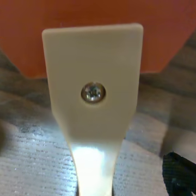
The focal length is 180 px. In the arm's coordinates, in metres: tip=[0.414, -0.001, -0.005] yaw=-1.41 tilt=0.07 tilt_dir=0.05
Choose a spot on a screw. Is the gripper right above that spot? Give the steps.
Screw: pixel (92, 92)
Going straight down, the gripper lands at: (75, 161)
Offset right in the image ~ 0.006 m
Offset up in the image ~ 0.043 m
Image right, in the arm's axes = (cos(yaw), sin(yaw)) = (cos(-1.41), sin(-1.41)) = (0.160, -0.987)
Image up, in the arm's axes = (-sin(yaw), cos(yaw)) = (0.987, 0.160)
Move = offset right * image right + offset up * image up = 0.006 * (0.160, -0.987) + 0.043 * (0.987, 0.160) = (0.043, 0.001) m
Target = tip + move = (0.414, -0.001) + (0.043, 0.001) = (0.457, 0.000) m
Length of the move = sqrt(0.043**2 + 0.001**2) = 0.043 m
Lined up (within 0.02 m)? 0.043 >= 0.02, so no
